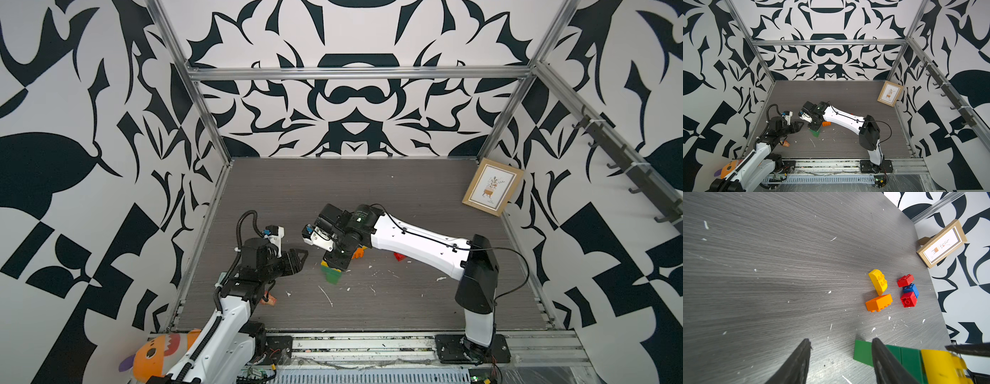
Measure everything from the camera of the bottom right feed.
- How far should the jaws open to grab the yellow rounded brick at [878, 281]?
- Approximately 3.5 centimeters.
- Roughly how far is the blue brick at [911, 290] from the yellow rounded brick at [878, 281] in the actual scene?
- About 17.0 centimeters apart.
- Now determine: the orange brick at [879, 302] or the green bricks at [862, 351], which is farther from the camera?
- The orange brick, by depth.
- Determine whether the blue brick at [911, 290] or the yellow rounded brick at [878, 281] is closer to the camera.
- The yellow rounded brick is nearer.
